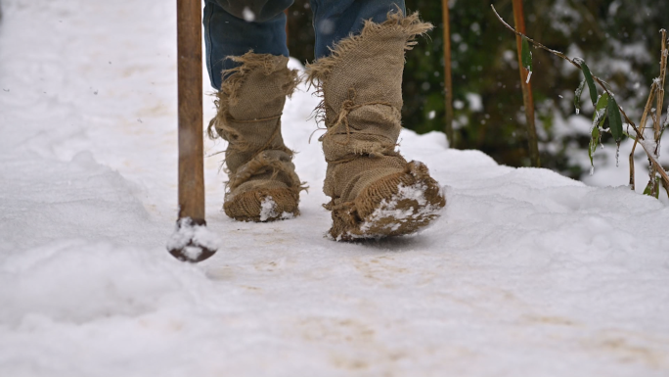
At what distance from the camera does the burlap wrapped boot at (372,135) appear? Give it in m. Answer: 1.739m from the camera.
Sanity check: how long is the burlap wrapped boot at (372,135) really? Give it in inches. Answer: I make the burlap wrapped boot at (372,135) about 17.2in.
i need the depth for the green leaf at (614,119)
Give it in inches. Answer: 66.7in or so.
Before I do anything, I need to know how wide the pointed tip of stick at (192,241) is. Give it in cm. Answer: I'd estimate 6.9cm.
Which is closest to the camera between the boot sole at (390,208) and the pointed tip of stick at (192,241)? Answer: Closer: the pointed tip of stick
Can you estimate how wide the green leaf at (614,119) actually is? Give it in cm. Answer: Probably around 2.5cm.
